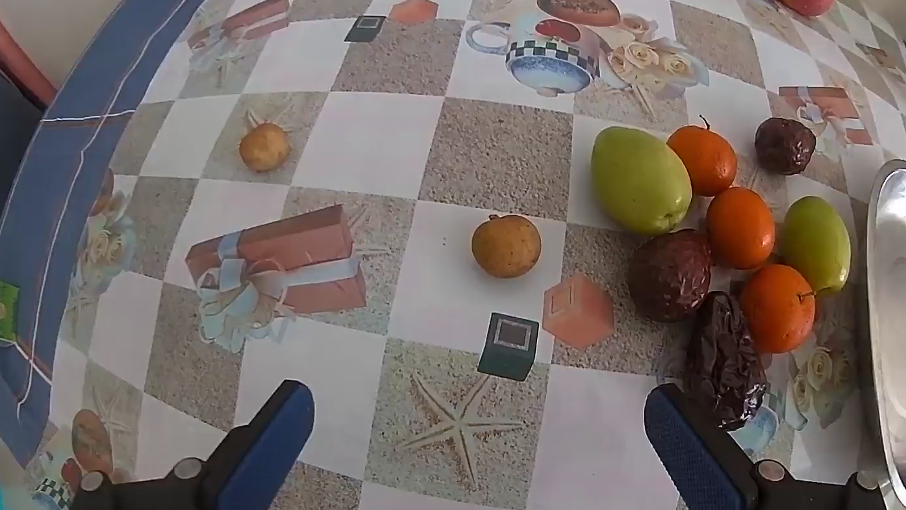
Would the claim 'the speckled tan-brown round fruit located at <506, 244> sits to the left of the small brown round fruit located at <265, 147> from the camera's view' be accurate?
No.
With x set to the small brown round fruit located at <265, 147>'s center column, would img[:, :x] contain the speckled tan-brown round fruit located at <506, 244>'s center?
No.
